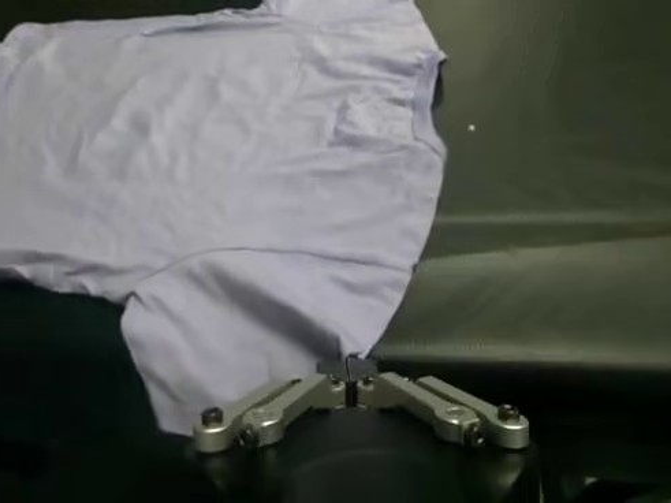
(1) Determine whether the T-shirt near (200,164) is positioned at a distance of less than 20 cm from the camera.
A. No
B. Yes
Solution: A.
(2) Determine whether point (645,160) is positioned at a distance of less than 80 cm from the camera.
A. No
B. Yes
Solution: B.
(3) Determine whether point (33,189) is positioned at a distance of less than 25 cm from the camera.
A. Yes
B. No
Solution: B.
